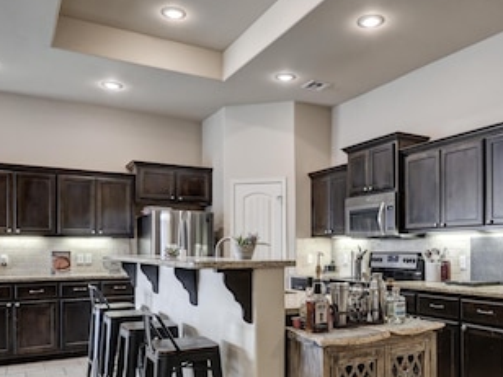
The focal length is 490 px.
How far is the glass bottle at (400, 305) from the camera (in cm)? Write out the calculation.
Endpoints: (398, 288), (398, 323)
Physical size ≈ 19.7 cm
Size in pixels = 323 − 288 = 35 px
Distance = focal length × physical size ÷ size in pixels = 490 × 19.7 ÷ 35 = 275.8 cm
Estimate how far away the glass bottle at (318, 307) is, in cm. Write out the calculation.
Endpoints: (317, 282), (319, 332)
Physical size ≈ 25.6 cm
Size in pixels = √((319 − 317)² + (332 − 282)²) = 50 px
Distance = focal length × physical size ÷ size in pixels = 490 × 25.6 ÷ 50 = 250.9 cm
